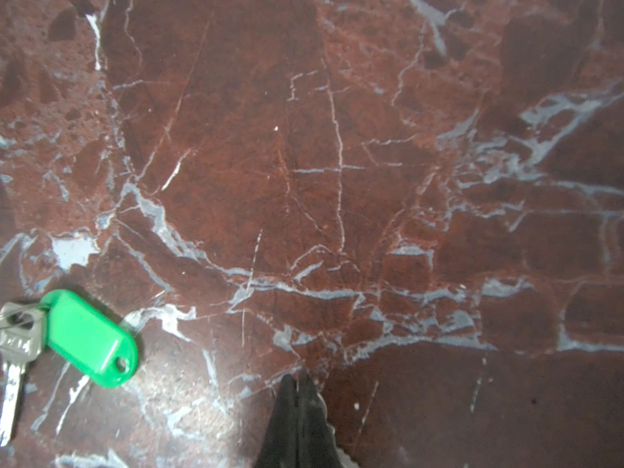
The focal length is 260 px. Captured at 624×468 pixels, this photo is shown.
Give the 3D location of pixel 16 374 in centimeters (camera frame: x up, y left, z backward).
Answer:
(-5.5, 12.3, -10.0)

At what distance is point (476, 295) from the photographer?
0.105 meters

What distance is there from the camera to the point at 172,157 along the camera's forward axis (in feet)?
0.363

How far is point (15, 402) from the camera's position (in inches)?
3.91

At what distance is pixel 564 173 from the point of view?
11.0 cm

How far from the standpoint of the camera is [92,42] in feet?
0.379

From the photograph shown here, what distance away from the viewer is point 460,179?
0.359ft

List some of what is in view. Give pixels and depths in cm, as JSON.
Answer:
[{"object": "green-tagged key", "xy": [18, 344], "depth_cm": 10.0}]

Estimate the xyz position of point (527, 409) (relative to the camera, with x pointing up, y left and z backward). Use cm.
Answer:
(-6.0, -7.8, -10.2)

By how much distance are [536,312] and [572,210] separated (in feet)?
0.130

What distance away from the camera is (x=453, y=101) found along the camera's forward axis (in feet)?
0.369

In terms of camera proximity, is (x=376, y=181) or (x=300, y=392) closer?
(x=300, y=392)

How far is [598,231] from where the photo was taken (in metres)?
0.108

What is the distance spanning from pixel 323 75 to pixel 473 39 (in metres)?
0.063

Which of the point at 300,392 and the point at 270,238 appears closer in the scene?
the point at 300,392

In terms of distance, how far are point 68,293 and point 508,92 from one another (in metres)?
0.196

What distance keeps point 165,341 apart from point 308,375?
0.194ft

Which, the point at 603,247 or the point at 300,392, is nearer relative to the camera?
the point at 300,392
